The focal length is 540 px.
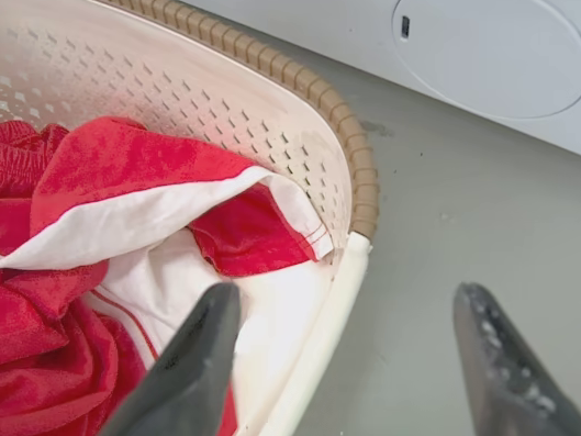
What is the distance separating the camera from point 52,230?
293 millimetres

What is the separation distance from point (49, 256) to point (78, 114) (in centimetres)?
12.0

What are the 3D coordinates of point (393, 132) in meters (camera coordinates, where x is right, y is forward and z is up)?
(0.076, 0.401, 0.063)

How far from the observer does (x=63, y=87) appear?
369 millimetres

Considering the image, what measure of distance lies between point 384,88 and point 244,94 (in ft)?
0.560

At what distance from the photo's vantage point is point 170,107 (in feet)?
1.072

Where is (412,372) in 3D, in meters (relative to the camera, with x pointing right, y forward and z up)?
(0.078, 0.335, -0.099)

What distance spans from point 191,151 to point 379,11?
14.7 cm

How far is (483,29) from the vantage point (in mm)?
315

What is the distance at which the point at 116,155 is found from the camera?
320 millimetres

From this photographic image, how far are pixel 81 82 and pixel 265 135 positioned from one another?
140mm

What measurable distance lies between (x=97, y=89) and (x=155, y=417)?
1.026ft

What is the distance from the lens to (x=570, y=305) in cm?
33.9

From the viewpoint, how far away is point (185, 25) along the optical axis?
0.266 meters

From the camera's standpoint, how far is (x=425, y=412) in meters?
0.324

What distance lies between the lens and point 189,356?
91 mm

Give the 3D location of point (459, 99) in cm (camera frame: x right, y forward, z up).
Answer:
(11.9, 38.2, 8.3)

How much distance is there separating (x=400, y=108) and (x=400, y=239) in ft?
0.345
